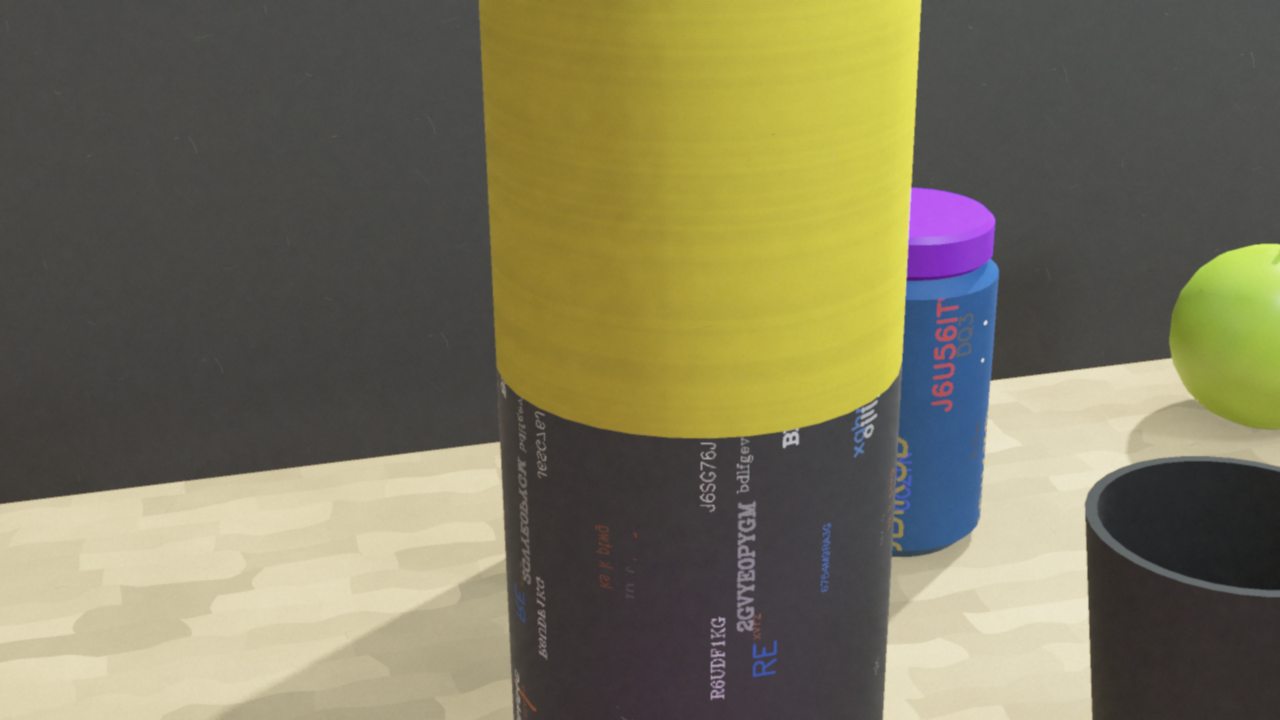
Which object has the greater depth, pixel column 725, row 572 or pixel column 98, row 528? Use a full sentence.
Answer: In terms of distance to the camera, between pixel column 725, row 572 and pixel column 98, row 528 the larger belongs to pixel column 98, row 528.
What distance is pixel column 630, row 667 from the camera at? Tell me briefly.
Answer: The depth of pixel column 630, row 667 is 35.3 centimeters.
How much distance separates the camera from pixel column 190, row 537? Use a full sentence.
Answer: From where the picture was taken, pixel column 190, row 537 is about 61.5 centimeters away.
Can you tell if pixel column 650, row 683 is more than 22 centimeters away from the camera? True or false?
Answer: true
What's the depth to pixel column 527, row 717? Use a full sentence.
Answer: The distance between the camera and pixel column 527, row 717 comes out to 38.3 centimeters.
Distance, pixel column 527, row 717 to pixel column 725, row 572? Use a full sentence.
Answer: distance from pixel column 527, row 717 to pixel column 725, row 572 is roughly 7.1 centimeters
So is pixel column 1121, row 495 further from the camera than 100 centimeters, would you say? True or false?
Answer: false
